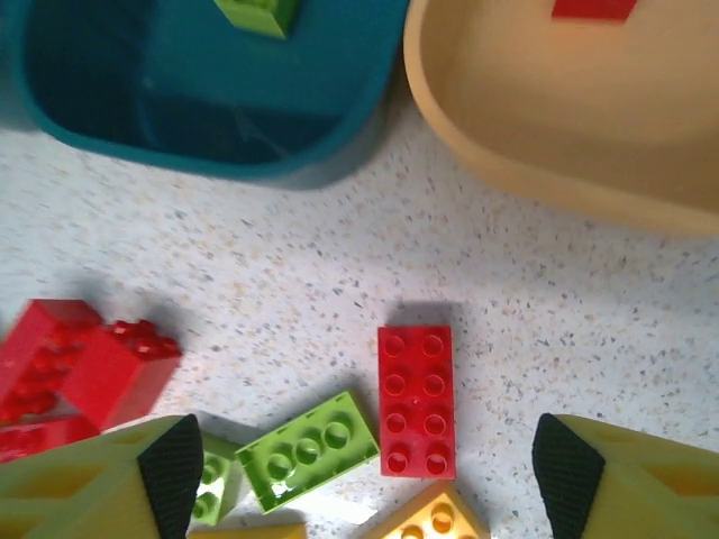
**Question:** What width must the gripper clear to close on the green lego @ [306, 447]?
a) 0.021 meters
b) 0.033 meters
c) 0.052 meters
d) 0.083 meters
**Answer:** b)

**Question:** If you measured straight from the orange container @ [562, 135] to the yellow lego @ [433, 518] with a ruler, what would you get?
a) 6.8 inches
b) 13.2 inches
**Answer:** a)

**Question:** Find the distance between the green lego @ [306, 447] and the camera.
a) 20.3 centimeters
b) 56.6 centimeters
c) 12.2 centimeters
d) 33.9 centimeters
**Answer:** a)

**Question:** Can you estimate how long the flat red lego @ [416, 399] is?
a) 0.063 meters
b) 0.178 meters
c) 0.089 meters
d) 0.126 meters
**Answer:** a)

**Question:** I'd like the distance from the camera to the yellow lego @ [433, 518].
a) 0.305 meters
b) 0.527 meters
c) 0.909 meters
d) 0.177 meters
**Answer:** d)

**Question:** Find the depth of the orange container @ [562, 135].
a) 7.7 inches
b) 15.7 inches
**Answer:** a)

